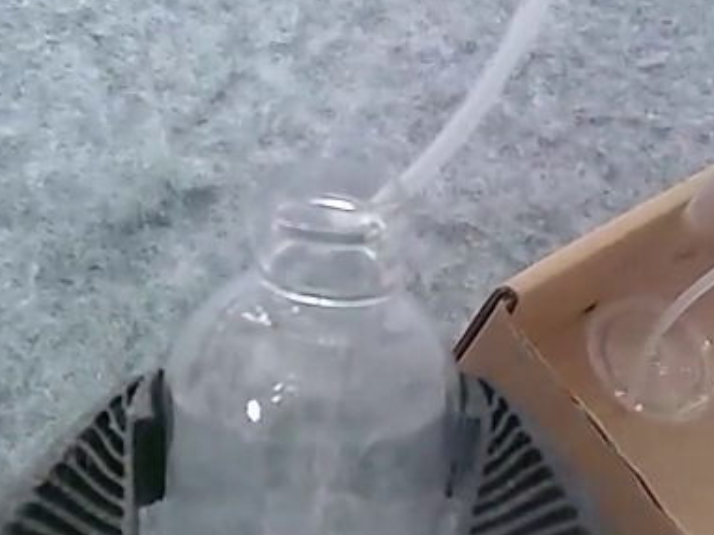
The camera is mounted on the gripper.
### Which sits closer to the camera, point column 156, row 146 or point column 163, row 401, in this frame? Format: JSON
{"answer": "point column 163, row 401"}

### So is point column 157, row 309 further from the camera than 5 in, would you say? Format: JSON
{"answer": true}

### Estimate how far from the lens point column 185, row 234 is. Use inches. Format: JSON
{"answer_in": 10.6}

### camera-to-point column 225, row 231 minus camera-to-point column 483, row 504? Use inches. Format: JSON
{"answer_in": 6.6}

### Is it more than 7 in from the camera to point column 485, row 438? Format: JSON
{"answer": false}

